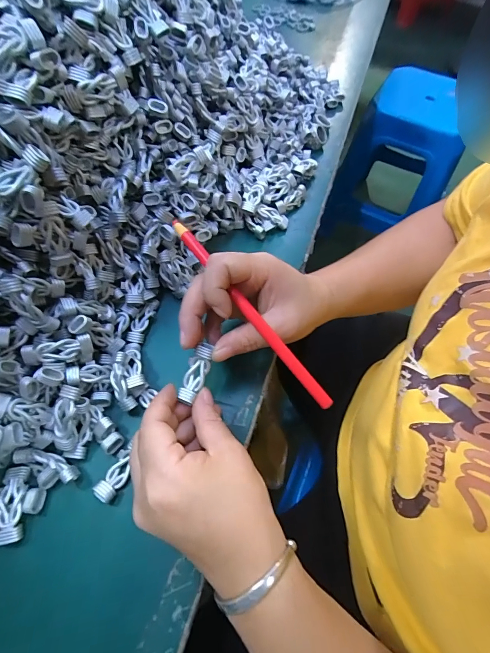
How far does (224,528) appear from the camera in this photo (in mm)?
180

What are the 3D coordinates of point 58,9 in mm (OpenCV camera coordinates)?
(-132, -224, 229)

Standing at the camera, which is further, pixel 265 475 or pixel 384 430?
pixel 265 475

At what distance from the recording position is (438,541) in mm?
161

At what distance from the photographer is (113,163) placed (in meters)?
0.28

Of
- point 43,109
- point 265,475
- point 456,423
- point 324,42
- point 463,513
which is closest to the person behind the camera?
point 463,513

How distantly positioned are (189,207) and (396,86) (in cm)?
89.0

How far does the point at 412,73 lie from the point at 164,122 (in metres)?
0.93

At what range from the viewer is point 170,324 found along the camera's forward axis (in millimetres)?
312

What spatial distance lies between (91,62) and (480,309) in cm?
31.2

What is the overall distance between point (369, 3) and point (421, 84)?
37.2 centimetres

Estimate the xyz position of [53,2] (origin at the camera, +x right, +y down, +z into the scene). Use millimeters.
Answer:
(-131, -222, 221)

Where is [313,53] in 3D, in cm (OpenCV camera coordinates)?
(11.2, -44.8, 52.5)

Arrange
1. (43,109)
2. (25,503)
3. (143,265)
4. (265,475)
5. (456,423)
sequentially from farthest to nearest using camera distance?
(265,475)
(143,265)
(25,503)
(43,109)
(456,423)

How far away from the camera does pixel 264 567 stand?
184 mm

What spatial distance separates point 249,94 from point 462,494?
0.37m

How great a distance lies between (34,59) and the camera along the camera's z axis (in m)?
0.20

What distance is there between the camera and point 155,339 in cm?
30.3

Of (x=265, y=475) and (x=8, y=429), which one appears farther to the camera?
(x=265, y=475)

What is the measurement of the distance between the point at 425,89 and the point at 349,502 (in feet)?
3.36

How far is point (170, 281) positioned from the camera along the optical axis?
0.31m

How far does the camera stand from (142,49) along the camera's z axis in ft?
0.87

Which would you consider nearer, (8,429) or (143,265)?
(8,429)
